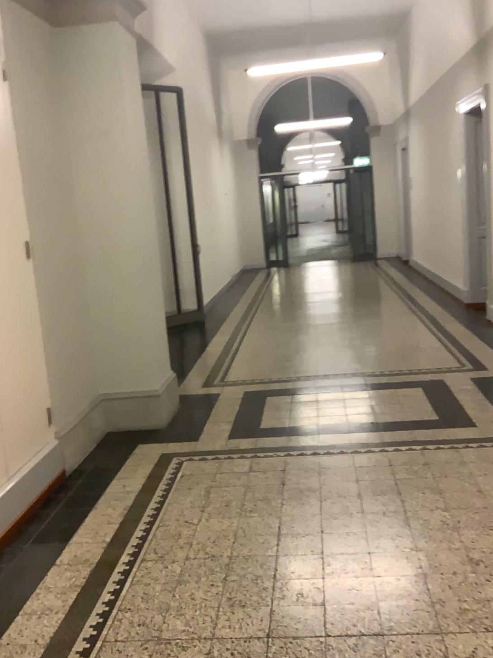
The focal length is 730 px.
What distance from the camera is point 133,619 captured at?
9.10 ft

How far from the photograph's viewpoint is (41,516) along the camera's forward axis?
12.4ft

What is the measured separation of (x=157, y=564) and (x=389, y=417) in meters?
2.22

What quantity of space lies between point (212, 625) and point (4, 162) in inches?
98.5

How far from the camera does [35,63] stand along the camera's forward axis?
4336 millimetres

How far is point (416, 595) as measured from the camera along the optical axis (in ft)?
9.18

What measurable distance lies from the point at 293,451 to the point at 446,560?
61.0 inches

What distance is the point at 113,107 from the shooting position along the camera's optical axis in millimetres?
4902

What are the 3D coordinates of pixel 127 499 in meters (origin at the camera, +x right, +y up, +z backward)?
(-0.64, -0.91, -3.91)

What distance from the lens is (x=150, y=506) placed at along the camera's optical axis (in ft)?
12.5

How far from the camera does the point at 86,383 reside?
196 inches

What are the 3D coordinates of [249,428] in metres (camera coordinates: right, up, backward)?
(0.02, -0.67, -4.95)

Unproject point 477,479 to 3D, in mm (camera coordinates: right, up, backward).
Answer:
(1205, -781, -3828)

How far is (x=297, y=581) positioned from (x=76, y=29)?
12.0 ft

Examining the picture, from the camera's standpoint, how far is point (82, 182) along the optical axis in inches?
190

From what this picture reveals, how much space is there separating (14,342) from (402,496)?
84.4 inches

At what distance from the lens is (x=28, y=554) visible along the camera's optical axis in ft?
11.0
